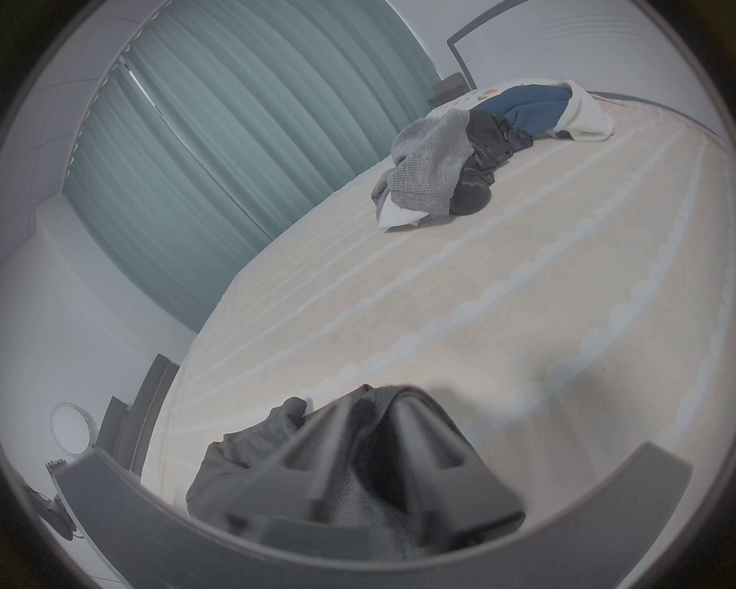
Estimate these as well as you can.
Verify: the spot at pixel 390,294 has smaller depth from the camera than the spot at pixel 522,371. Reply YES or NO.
NO.

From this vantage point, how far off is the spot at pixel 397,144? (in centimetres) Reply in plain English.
Maybe 27.2 cm.

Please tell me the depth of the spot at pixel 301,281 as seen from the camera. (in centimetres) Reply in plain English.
Its depth is about 38.1 cm.

